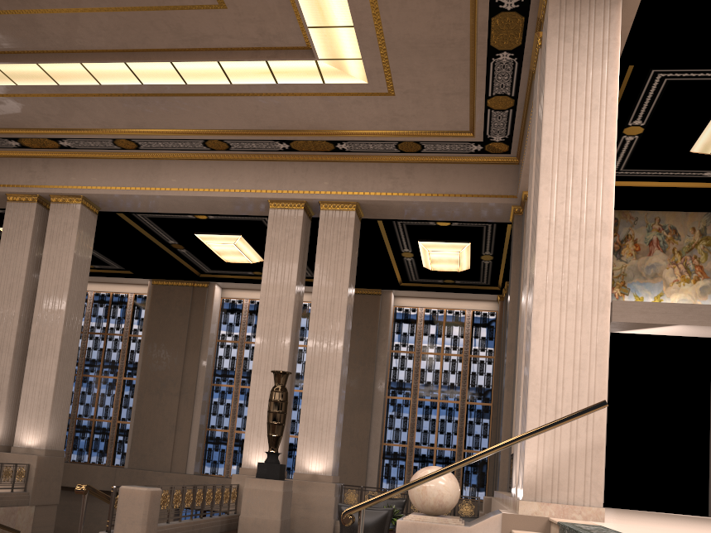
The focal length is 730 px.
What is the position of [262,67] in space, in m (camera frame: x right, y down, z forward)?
(-1.46, -3.08, 11.90)

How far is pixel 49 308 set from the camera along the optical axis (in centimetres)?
1482

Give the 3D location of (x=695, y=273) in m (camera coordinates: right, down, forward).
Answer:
(6.04, 0.14, 13.15)

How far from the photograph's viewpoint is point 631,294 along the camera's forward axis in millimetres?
13210

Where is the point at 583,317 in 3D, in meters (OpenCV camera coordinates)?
(2.12, 0.48, 6.80)

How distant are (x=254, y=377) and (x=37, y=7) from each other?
6965mm

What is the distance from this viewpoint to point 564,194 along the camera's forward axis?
23.5 feet

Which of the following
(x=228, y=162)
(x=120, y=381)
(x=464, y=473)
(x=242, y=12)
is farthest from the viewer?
(x=120, y=381)

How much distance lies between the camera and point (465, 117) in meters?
12.9

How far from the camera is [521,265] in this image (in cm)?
1293

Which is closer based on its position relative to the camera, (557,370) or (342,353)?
(557,370)

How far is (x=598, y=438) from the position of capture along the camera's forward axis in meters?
6.47

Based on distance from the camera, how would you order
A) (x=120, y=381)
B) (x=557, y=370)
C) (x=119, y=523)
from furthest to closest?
(x=120, y=381) > (x=119, y=523) > (x=557, y=370)

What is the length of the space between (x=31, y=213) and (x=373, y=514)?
36.0 ft

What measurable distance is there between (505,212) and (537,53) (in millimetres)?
5507

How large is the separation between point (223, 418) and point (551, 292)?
52.2 feet

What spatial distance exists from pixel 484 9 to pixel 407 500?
8.04 meters

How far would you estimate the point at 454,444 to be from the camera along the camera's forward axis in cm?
1993

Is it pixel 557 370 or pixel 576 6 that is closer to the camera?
pixel 557 370

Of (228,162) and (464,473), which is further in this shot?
(464,473)

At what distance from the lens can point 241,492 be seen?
12883 mm

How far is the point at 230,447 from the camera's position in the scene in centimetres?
2083

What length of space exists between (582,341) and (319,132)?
821cm
